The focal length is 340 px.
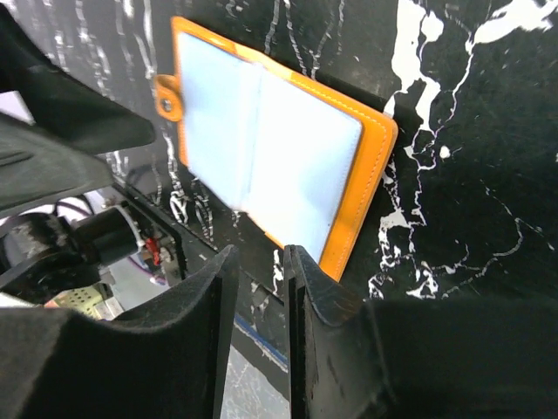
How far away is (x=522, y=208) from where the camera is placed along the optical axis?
0.381 feet

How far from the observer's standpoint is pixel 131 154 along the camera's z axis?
35.7 centimetres

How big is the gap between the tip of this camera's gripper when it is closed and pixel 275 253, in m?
0.088

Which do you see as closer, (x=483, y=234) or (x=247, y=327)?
(x=483, y=234)

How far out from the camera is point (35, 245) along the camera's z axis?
330mm

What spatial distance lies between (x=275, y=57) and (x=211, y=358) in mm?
141

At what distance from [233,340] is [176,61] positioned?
27.0 centimetres

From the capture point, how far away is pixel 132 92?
29.7 centimetres

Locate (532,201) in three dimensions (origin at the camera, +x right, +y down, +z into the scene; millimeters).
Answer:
(84, -4, 113)

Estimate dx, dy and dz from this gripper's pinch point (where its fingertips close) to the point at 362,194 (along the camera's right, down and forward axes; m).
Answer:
(0.044, -0.025, 0.001)

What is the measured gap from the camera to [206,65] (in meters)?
0.191

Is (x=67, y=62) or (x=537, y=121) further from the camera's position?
(x=67, y=62)

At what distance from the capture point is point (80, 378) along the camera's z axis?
3.2 cm

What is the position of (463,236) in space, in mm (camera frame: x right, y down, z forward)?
(73, 10, 135)

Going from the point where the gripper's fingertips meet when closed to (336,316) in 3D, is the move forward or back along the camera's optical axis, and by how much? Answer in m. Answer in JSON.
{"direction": "back", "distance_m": 0.081}

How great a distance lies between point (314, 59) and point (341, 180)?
0.055 m

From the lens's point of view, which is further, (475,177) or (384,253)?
(384,253)

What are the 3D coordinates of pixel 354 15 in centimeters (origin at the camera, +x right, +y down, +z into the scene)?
(2.9, -7.6, 13.1)

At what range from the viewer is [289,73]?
0.158 m

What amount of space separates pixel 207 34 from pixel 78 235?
28.1cm

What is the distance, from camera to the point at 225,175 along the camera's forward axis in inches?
8.69

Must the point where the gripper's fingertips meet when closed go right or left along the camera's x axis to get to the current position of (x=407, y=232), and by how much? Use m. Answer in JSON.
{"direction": "right", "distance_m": 0.065}

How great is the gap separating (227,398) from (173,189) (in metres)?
0.323

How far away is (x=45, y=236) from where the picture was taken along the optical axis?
338 mm

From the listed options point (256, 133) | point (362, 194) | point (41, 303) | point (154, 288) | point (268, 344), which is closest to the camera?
point (362, 194)

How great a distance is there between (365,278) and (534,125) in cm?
10.5

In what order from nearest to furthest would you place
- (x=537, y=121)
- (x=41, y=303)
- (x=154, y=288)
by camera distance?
(x=537, y=121) < (x=41, y=303) < (x=154, y=288)
